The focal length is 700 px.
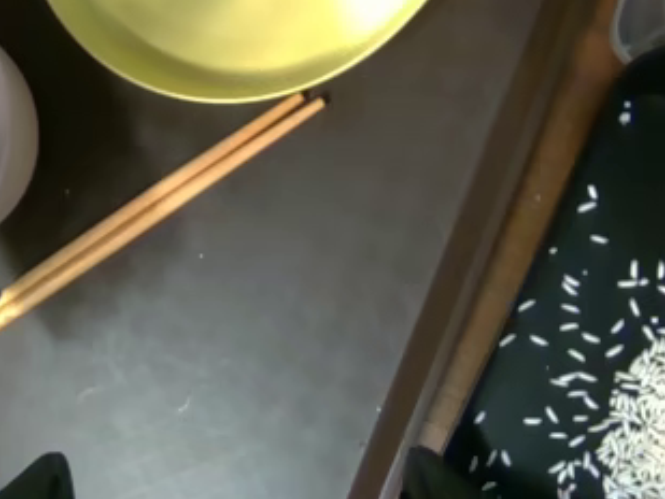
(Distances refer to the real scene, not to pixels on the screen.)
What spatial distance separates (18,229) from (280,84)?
139mm

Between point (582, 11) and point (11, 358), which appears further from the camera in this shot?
point (11, 358)

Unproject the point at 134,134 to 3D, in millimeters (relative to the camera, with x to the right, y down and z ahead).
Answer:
(-87, -51, 297)

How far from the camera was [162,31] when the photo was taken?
29.1cm

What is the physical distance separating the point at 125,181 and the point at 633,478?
23.5cm

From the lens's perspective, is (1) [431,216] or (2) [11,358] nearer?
(1) [431,216]

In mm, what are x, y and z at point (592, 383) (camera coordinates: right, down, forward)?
(97, 51, 283)

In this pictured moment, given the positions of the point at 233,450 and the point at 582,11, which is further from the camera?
the point at 233,450

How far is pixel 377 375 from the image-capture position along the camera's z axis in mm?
291

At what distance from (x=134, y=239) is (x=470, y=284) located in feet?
0.464

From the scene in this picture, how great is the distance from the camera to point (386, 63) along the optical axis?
285mm

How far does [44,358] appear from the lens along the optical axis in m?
0.305

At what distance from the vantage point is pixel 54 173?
0.989 feet

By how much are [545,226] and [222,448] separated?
0.525ft

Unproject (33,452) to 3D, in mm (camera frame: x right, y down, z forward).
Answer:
(-140, 95, 308)

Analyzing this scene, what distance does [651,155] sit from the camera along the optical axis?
278 mm

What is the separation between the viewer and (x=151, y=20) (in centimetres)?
29.1

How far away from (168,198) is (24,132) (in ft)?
0.219

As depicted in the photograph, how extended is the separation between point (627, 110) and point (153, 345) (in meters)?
0.210

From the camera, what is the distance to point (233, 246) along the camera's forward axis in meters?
0.295

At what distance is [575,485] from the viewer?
0.936 feet
